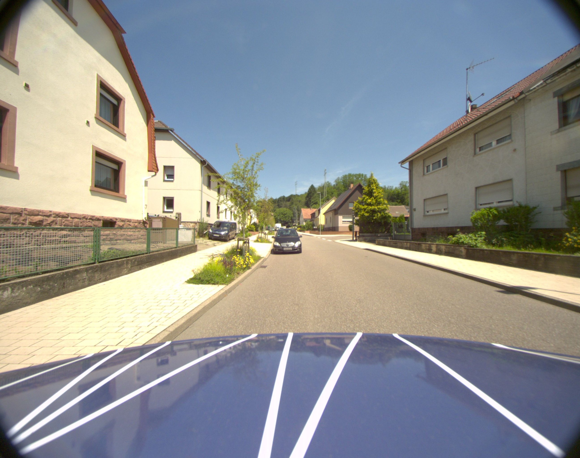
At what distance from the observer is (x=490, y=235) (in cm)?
880

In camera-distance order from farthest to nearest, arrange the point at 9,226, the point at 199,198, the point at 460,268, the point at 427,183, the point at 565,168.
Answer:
the point at 199,198
the point at 427,183
the point at 565,168
the point at 460,268
the point at 9,226

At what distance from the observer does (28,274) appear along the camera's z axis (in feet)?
13.1

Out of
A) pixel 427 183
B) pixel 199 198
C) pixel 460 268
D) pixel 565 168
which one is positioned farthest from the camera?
pixel 199 198

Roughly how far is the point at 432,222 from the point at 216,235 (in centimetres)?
1740

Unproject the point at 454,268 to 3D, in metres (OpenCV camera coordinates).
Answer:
(5.94, 1.34, 7.40)

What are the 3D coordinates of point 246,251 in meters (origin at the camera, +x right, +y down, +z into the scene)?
(-2.01, 0.89, 9.23)

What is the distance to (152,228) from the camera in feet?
35.3

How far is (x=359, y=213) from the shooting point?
20.0 meters

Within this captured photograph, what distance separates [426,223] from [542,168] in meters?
7.12

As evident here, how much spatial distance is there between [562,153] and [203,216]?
2222 cm

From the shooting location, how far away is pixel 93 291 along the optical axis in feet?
15.8

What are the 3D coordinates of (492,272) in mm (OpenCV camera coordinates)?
(6693, 1363, 6765)

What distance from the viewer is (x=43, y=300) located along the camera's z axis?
379cm

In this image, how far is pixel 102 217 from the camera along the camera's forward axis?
8.24 metres

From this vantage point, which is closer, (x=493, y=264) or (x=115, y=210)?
(x=493, y=264)

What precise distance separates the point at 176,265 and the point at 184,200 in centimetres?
1204

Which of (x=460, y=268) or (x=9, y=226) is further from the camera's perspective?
(x=460, y=268)

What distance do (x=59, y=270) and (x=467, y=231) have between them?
17158 millimetres

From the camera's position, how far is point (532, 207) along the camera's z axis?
891 centimetres

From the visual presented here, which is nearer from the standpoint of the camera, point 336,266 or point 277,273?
point 277,273

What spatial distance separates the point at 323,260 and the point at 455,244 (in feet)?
20.0

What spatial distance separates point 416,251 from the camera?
460 inches
